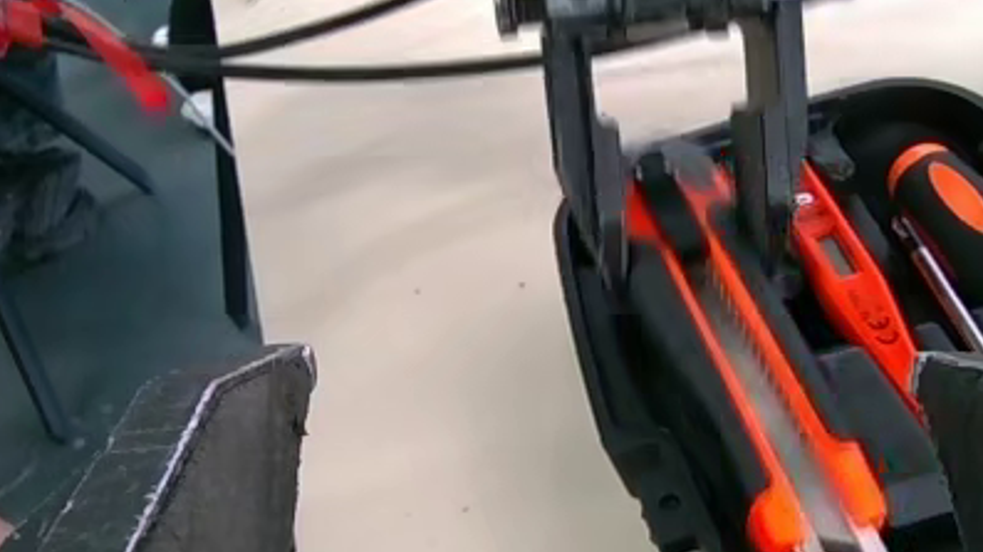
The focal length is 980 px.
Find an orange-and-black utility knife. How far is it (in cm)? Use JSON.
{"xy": [701, 298], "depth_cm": 24.8}
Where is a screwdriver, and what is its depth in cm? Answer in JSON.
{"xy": [954, 206], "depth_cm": 26.8}
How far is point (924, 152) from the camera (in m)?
0.287
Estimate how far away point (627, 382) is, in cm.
24.8
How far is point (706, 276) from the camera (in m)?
0.252
